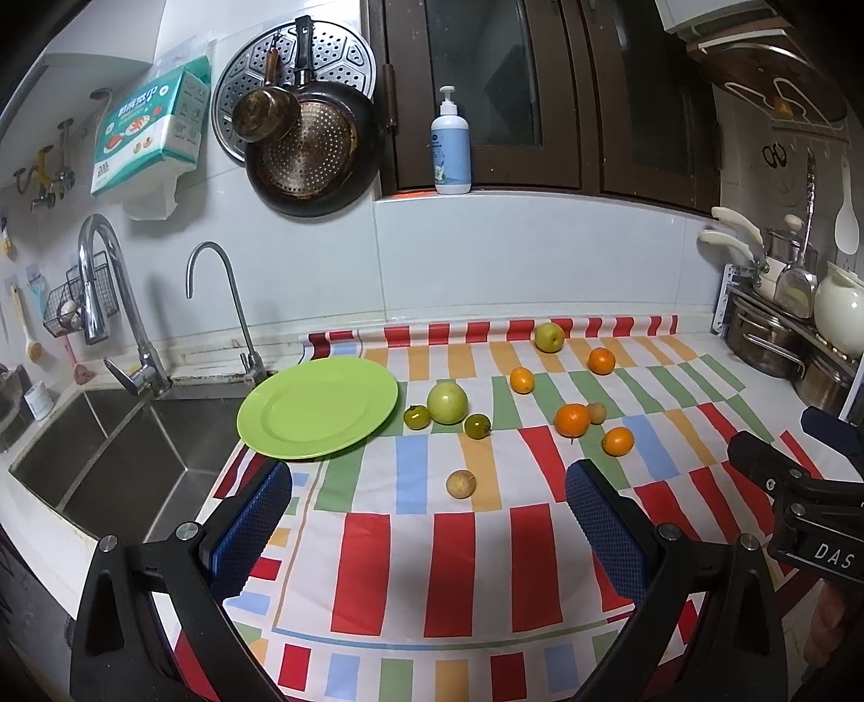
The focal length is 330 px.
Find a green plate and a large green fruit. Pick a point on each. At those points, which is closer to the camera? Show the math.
Green plate: pixel (316, 408), depth ≈ 42.3 cm
Large green fruit: pixel (448, 400), depth ≈ 37.2 cm
Comparison: 37.2 < 42.3
Closer to the camera: large green fruit
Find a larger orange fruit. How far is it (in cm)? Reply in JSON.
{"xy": [574, 418], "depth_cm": 33.2}
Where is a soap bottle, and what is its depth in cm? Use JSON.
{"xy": [451, 144], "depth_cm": 42.6}
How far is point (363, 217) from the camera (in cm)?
48.0
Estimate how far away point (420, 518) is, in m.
0.275
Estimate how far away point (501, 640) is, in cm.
17.0
